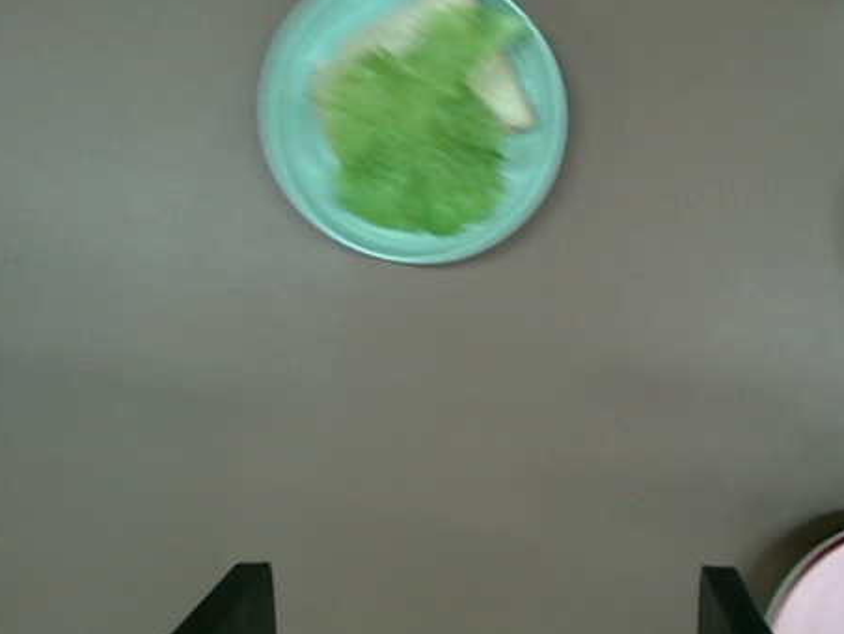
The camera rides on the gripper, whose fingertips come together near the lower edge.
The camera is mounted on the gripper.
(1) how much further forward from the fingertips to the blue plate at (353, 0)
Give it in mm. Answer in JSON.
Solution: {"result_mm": 337}
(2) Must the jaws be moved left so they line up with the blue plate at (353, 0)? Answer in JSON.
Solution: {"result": true}
